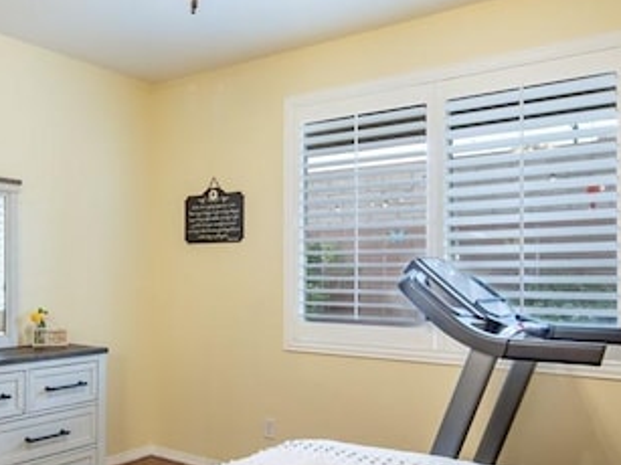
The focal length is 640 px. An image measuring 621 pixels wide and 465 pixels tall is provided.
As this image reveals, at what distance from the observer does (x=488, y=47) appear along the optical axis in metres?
3.40

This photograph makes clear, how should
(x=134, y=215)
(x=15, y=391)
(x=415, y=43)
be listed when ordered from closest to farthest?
1. (x=15, y=391)
2. (x=415, y=43)
3. (x=134, y=215)

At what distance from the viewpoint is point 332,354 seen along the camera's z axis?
3.67 meters

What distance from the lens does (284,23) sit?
3.54 meters

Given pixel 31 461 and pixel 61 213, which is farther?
pixel 61 213

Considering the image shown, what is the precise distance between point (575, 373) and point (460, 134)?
1279mm

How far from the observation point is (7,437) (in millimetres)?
2817

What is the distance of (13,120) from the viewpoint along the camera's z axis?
3.51 metres

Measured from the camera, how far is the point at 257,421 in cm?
390

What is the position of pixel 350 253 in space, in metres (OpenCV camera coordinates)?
(0.21, 0.13, 3.70)

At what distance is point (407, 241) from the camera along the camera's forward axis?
11.6 feet

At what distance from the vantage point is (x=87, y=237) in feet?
12.9

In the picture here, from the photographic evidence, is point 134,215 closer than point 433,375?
No

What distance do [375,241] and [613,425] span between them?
55.8 inches

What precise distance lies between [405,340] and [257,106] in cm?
171

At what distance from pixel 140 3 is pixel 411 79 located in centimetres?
146

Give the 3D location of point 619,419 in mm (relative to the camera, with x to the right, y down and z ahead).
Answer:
(1341, 836, 2985)

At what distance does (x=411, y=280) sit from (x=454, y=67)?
129cm

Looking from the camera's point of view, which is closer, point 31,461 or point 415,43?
point 31,461

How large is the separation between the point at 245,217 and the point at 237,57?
99 centimetres

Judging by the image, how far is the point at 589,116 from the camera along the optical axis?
316 cm

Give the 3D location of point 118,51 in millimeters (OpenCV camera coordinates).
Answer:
(-1171, -1088, 3819)

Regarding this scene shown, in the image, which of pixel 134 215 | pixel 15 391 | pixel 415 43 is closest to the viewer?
pixel 15 391
